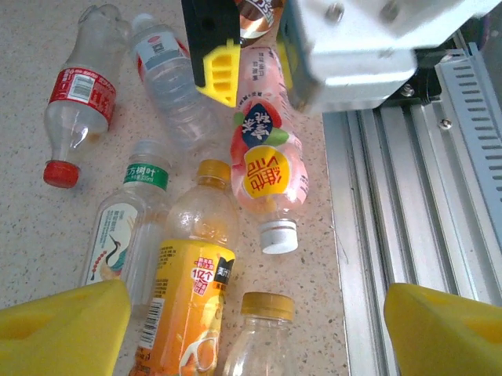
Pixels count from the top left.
Starting a slow downward pan at the top of the picture, which would a viewer see before the other: the aluminium rail located at <408, 219> or the orange-labelled bottle located at <188, 305>? Format: JSON -> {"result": "the aluminium rail"}
Ignoring the half of the frame that the aluminium rail located at <408, 219> is missing from, which half remains to look at, right or left? Format: JSON -> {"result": "right"}
If the aluminium rail located at <408, 219> drifted to the right in the image and the orange-labelled bottle located at <188, 305> didn't move, would the two get closer horizontally? Format: JSON -> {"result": "no"}
